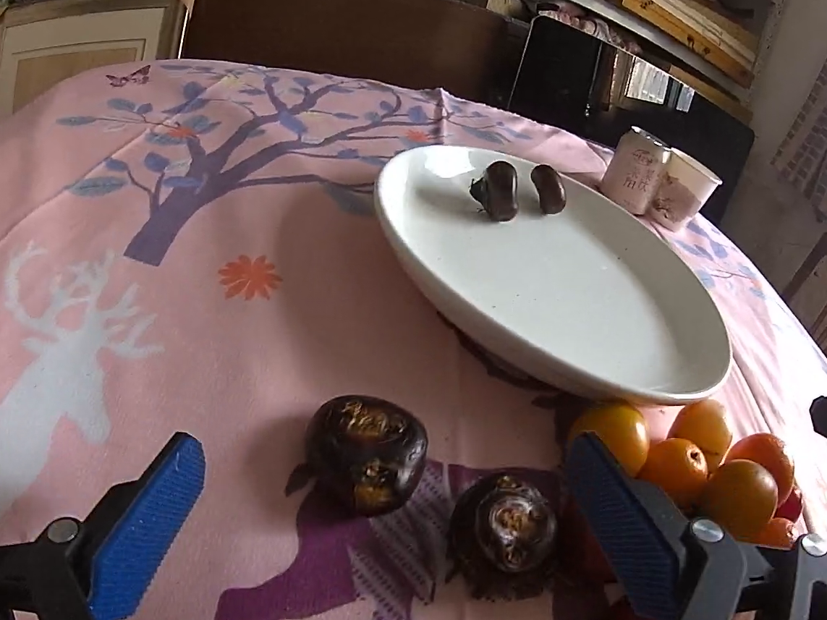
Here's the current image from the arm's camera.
the white plate/the dark purple round fruit at pixel (363, 443) closer to camera:
the dark purple round fruit
required jaw opening for the dark purple round fruit at pixel (363, 443):
42 millimeters
